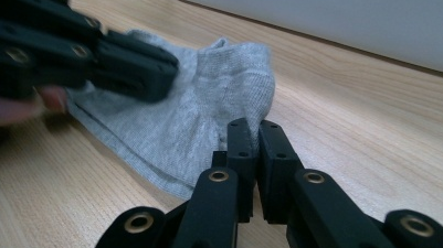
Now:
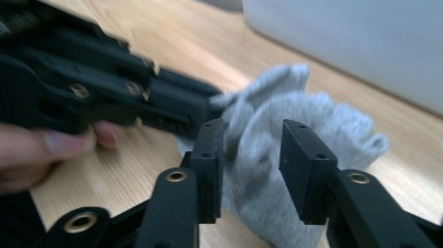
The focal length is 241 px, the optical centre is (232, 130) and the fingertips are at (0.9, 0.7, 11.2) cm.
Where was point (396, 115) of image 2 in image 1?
[291, 46]
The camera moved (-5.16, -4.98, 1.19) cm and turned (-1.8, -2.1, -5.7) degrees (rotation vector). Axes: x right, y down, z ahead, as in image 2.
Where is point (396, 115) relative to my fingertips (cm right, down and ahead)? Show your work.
Match in image 1: (291, 46)
Lens distortion: small
Without the rotation = (291, 46) rotated by (1.8, 2.1, 5.7) degrees = (310, 43)
Shift in x = 310 - 396 = -86 px
Pixels from centre = 310 - 232 = 78 px
Depth = (focal length * move right - pixels from centre * move ahead) / shift = (241 * (-5.16) - 78 * 1.19) / (-86) = (-1243.56 - 92.82) / (-86) = -1336.38 / (-86) = 15.5 cm
Right of the camera = (x - centre x) * depth / focal length = (396 - 232) * 15.5 / 241 = 10.5 cm
Down from the camera = (y - centre y) * depth / focal length = (115 - 130) * 15.5 / 241 = -1.0 cm
Offset = (right, down, depth) - fingertips = (10.5, -1.0, 15.5) - (0.9, 0.7, 11.2) = (9.6, -1.7, 4.3) cm
Between the fingers? no
